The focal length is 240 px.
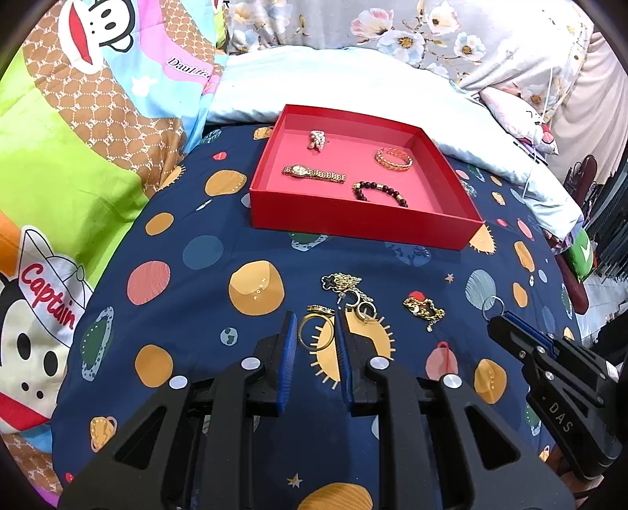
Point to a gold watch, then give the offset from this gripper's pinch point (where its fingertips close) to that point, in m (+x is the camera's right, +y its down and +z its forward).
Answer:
[314,173], offset (0.001, -0.137, 0.160)

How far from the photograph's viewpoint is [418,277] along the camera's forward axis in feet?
0.722

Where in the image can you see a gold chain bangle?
(393, 158)

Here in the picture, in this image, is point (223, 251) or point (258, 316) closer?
point (258, 316)

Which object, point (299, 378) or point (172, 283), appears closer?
point (299, 378)

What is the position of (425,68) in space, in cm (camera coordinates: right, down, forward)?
(53.7, -90.1, 81.0)

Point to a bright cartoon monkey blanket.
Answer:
[79,137]

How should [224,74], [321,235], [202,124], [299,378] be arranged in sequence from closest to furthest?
[299,378]
[321,235]
[202,124]
[224,74]

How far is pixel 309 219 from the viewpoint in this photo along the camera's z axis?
22.0 centimetres

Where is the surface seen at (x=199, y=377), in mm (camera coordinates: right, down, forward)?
(-84, 90, 146)

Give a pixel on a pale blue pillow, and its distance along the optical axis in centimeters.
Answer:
(353, 82), 52.7 centimeters

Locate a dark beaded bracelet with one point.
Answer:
[379,192]

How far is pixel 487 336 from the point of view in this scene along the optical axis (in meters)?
0.190

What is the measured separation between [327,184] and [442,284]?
0.178 metres

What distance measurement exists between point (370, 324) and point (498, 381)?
0.153 metres

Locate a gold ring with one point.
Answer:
(315, 328)

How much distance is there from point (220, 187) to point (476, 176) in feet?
1.524

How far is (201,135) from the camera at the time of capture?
1.178ft

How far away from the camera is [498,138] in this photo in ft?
1.802

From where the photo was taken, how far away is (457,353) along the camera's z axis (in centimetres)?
17.9

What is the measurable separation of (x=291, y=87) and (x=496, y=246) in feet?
1.586

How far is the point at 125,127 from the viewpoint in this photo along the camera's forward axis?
0.227 meters

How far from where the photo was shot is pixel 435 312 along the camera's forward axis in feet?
0.664
